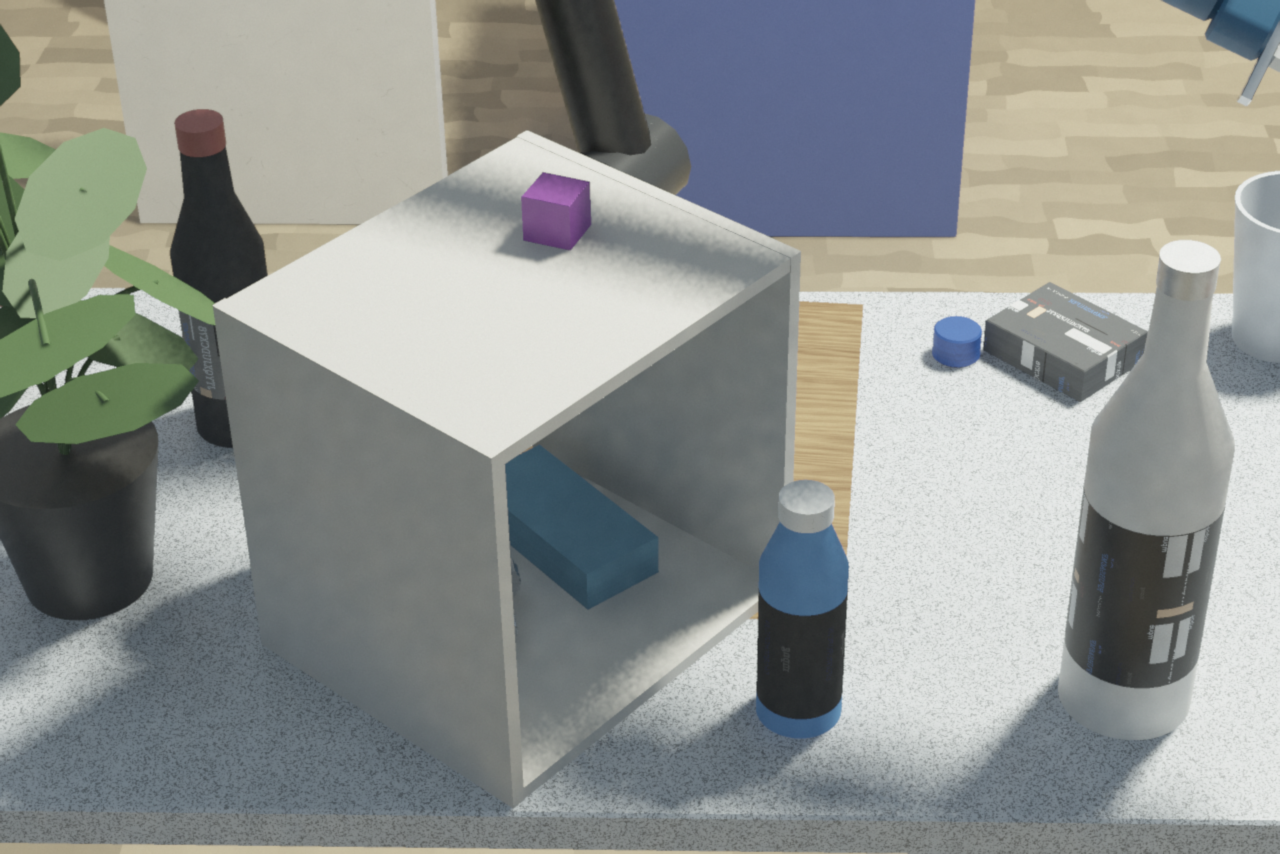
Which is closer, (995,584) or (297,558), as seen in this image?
(297,558)

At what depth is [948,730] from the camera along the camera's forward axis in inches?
53.02

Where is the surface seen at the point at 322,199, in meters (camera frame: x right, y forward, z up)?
(-0.435, 3.232, 0.312)

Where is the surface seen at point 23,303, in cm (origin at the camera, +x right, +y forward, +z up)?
(-32.8, 125.6, 6.6)

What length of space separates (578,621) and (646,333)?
9.51 inches

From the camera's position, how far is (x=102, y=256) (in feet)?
4.274

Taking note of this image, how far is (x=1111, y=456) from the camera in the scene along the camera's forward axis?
124.0 cm

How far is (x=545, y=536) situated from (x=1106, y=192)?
6.697 ft

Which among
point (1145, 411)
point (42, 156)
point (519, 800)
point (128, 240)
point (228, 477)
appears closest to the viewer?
point (1145, 411)

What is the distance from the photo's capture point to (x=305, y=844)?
1.317m

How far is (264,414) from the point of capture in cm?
128.3

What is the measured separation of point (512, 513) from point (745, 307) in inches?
8.41

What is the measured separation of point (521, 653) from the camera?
4.559ft

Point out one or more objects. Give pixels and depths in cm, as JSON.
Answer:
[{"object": "block", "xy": [575, 530], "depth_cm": 143.6}, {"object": "cube", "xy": [556, 211], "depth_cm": 129.4}]

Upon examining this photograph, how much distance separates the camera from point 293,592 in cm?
135.5

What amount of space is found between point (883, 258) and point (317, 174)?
77.6 centimetres

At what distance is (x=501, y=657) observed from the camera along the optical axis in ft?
4.054
